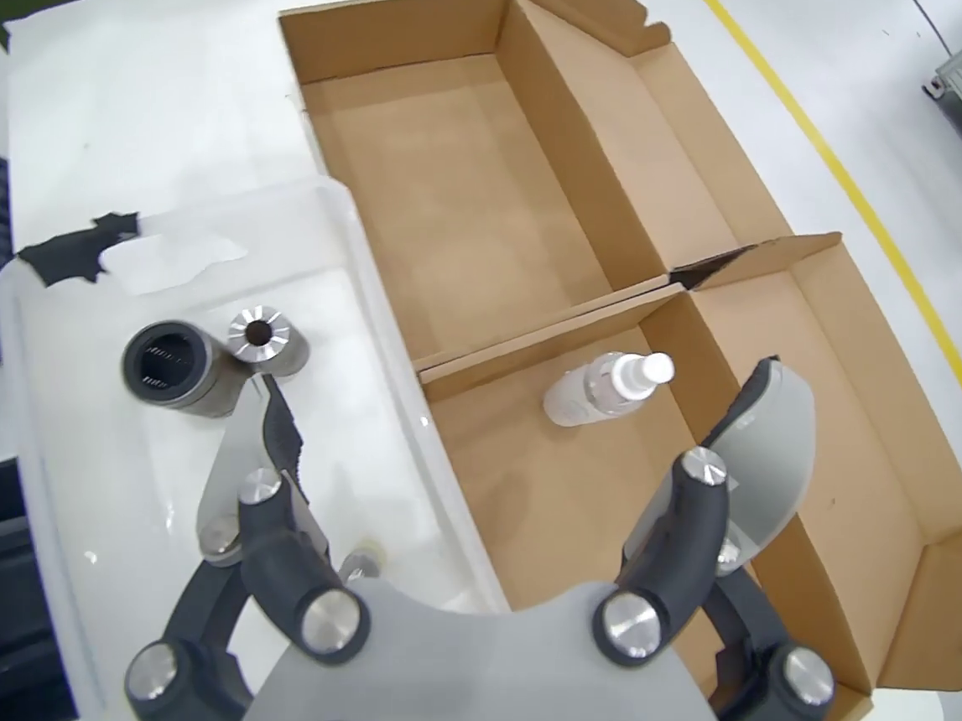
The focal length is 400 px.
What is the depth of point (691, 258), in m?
0.33
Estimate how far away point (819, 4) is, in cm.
189.6
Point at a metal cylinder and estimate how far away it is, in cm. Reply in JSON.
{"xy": [172, 365], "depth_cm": 25.2}
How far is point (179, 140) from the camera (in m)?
0.34
